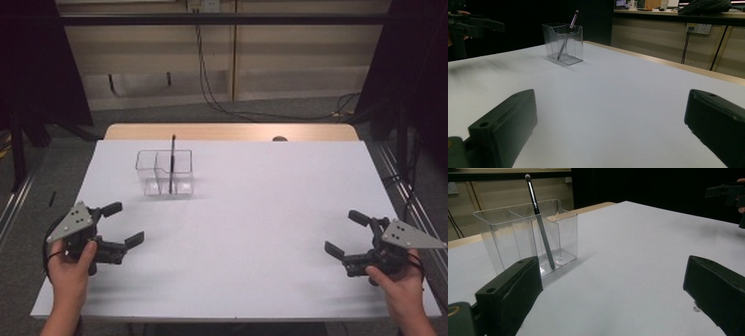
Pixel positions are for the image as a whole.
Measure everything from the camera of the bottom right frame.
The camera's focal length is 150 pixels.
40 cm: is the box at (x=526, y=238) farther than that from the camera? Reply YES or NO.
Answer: NO.
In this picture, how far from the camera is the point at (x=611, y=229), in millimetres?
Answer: Around 426 mm.
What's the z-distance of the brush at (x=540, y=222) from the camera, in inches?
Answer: Around 7.9 in.
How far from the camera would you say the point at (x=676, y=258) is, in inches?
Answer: Around 12.5 in.
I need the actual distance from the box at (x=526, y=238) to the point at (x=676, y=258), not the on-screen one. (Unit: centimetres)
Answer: Around 28.8 cm.
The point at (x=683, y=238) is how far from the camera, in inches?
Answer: Around 16.0 in.
